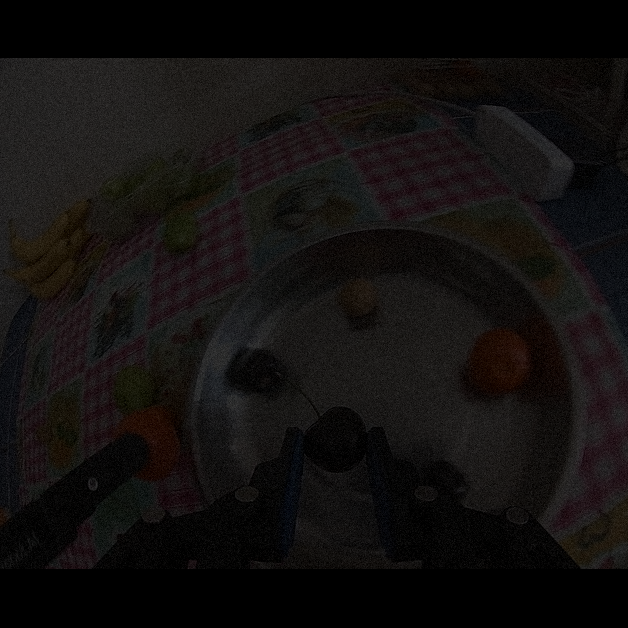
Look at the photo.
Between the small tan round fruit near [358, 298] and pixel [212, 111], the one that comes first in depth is the small tan round fruit near [358, 298].
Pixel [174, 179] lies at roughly 329 millimeters from the camera.
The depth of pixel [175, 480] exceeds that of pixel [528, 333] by 46 millimeters.
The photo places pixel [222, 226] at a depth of 304 millimeters.
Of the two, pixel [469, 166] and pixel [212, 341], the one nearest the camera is pixel [212, 341].
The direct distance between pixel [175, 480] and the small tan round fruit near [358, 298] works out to 192 millimeters.
